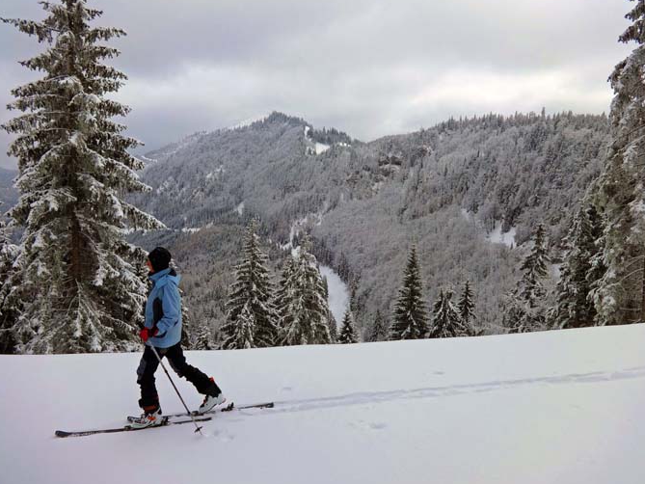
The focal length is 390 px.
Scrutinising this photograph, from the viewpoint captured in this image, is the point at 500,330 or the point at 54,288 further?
the point at 500,330

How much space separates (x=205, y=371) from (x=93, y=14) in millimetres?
10345

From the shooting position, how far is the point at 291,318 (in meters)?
24.5

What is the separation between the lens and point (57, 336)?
10566 millimetres

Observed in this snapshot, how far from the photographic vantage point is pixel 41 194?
34.3 ft

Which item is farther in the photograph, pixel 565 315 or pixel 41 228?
pixel 565 315

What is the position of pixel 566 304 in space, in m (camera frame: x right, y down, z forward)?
(13.88, 3.54, 21.74)

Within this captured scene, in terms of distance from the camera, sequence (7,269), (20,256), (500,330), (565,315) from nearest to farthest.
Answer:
(20,256) < (7,269) < (565,315) < (500,330)

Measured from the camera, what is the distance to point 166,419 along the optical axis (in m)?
4.90

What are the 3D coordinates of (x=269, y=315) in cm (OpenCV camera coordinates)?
(-334, 466, 2443)

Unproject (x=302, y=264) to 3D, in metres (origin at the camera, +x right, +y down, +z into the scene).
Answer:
(-1.25, 1.41, 24.07)

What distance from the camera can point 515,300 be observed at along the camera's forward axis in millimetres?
33501

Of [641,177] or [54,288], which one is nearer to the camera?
[54,288]

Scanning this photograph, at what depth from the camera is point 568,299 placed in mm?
21504

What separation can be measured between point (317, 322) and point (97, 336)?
577 inches

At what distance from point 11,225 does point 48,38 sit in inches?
200

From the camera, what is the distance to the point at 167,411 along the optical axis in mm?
5340

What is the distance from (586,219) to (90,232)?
23.5 meters

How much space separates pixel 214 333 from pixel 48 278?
62797mm

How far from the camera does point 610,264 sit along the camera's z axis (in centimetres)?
1402

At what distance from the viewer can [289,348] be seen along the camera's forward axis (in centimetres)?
882

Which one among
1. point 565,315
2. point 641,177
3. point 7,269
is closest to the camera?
point 641,177

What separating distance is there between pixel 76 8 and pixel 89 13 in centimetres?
29
